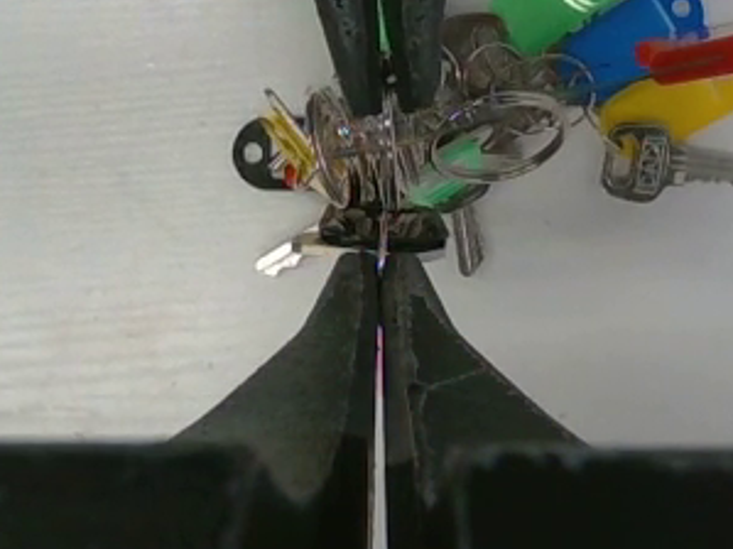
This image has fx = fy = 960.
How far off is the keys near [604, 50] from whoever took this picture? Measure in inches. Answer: 10.4 in
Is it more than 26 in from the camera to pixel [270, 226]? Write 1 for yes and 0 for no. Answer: 0
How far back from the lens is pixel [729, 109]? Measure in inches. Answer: 10.9 in
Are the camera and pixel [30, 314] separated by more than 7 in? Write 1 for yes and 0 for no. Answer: 1
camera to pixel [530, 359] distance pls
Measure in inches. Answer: 11.6 in
